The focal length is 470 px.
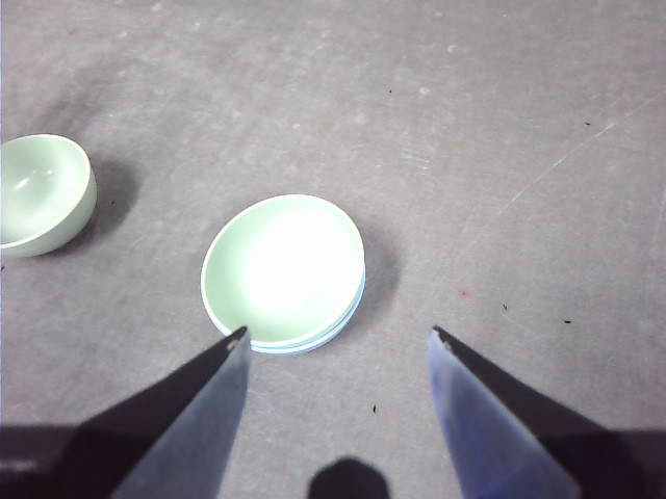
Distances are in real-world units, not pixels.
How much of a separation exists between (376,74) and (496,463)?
54.9cm

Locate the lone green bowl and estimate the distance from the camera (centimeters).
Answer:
[41, 192], 49.4 centimeters

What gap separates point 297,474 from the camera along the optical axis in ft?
1.180

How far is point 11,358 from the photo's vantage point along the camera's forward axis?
0.418m

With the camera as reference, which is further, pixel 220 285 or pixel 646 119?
pixel 646 119

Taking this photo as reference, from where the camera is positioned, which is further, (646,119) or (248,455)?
(646,119)

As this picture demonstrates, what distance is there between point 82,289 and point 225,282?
0.153 meters

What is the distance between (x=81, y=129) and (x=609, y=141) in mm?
595

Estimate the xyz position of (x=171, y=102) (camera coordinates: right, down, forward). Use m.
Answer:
(-0.206, -0.177, 0.570)

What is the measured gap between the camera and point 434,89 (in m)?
0.558

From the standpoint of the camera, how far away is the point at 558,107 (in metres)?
0.532

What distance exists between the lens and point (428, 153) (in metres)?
0.510

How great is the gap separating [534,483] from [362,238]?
1.279 feet

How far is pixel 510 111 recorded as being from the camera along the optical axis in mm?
533

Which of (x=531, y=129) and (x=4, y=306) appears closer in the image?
(x=4, y=306)

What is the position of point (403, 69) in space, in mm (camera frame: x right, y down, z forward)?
(76, -221, 579)

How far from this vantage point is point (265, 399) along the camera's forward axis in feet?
1.279

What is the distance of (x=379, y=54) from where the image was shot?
1.951 ft
